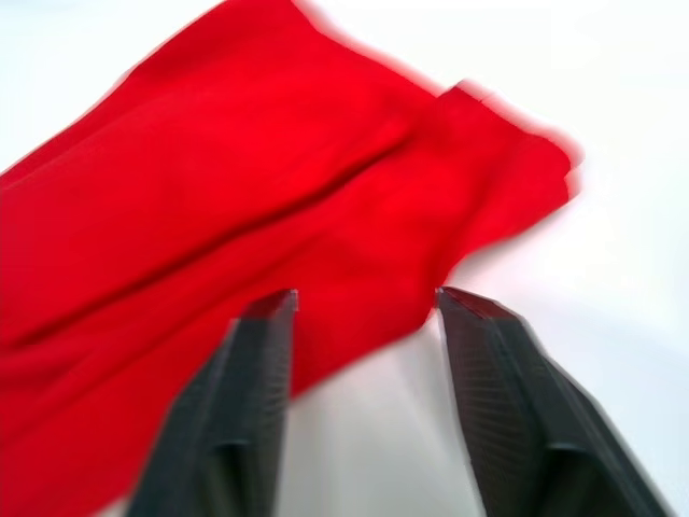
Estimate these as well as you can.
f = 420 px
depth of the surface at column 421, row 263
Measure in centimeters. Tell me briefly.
Maybe 11.3cm.

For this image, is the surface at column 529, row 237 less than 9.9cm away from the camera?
no

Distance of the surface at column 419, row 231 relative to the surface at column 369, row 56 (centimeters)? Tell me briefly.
Straight line: 8.7cm.

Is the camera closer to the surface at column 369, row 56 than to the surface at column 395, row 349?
no

